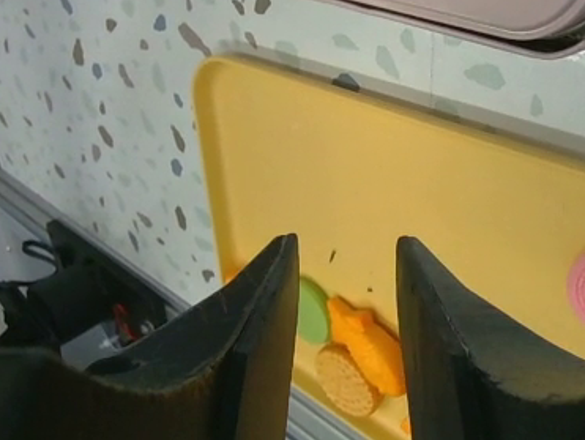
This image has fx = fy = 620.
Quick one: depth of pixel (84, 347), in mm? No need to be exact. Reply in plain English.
From the viewpoint of this photo, pixel (84, 347) is 665 mm away.
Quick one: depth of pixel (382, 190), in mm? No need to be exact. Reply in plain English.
From the viewpoint of this photo, pixel (382, 190) is 294 mm away.
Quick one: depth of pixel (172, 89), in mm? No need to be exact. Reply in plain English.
From the viewpoint of this photo, pixel (172, 89) is 397 mm away.
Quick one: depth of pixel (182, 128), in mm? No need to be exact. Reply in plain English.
From the viewpoint of this photo, pixel (182, 128) is 411 mm away.
